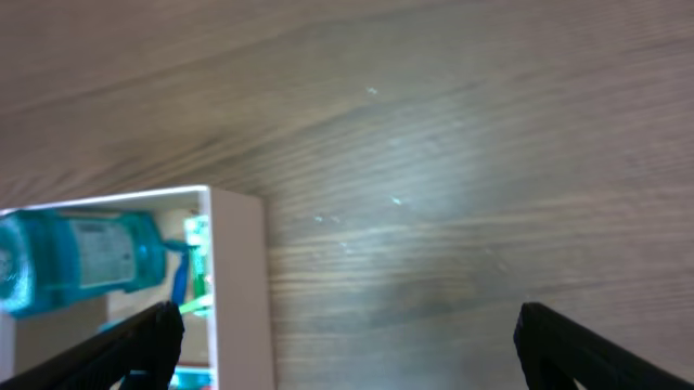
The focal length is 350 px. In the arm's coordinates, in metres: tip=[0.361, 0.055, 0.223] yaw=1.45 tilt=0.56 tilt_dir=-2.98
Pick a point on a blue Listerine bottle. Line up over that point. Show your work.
Blue Listerine bottle: pixel (78, 255)
Going straight down, the gripper lands at: (387, 259)
Offset right in the image ≈ -0.232 m
Offset up in the image ≈ 0.004 m
Image right, in the arm's axes = (cos(yaw), sin(yaw)) = (cos(1.45), sin(1.45)) = (0.121, 0.993)
Image up, in the arm's axes = (-sin(yaw), cos(yaw)) = (-0.993, 0.121)
Move = offset right × image right + offset up × image up = -0.232 × (0.121, 0.993) + 0.004 × (-0.993, 0.121) = (-0.032, -0.230) m
New position = tip + move = (0.361, 0.055) + (-0.032, -0.230) = (0.329, -0.175) m
Length of the move = √((-0.032)² + (-0.230)²) = 0.232 m
Lined up already (within 0.02 m)? 0.232 ≥ 0.02, so no
